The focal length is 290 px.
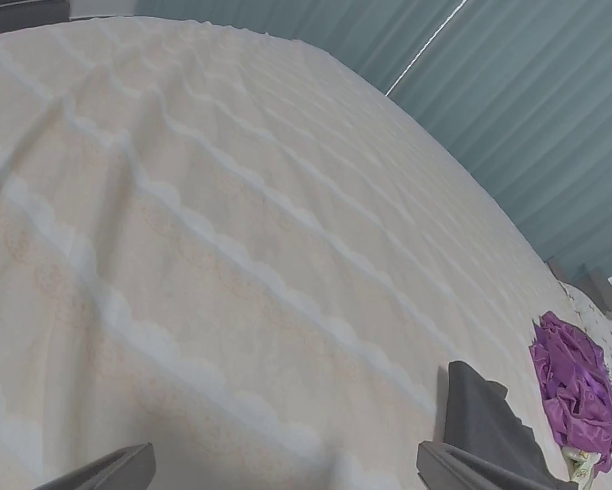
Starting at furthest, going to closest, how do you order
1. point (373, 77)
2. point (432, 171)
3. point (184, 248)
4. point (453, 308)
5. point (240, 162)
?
point (373, 77)
point (432, 171)
point (453, 308)
point (240, 162)
point (184, 248)

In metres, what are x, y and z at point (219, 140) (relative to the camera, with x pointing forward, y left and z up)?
(0.245, 0.074, 0.094)

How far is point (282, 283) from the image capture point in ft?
0.585

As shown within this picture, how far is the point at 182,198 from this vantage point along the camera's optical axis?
17.8 centimetres

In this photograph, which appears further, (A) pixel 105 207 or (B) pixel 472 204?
(B) pixel 472 204

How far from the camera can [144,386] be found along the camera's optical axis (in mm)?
98

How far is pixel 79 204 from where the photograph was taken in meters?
0.135

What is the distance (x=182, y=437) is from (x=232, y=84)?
0.386m

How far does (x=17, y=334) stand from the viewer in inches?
3.11

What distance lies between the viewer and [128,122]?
187mm

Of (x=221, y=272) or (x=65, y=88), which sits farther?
(x=65, y=88)

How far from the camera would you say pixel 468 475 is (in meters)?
0.055

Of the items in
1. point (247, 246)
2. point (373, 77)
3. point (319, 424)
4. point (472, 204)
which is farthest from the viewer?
point (373, 77)

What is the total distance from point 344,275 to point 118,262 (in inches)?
6.01

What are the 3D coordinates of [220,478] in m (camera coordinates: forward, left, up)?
(0.088, 0.034, -0.093)

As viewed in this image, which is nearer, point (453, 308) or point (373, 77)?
point (453, 308)

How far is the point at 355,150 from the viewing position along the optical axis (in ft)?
1.360

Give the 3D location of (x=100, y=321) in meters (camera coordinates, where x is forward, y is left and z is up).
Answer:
(0.104, 0.090, -0.030)

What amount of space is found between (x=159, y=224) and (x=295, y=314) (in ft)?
0.315

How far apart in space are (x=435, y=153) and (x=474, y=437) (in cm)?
89.5

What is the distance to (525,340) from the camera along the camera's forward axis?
39.5cm

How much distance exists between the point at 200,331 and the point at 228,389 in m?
0.032

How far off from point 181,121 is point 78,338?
0.673 feet
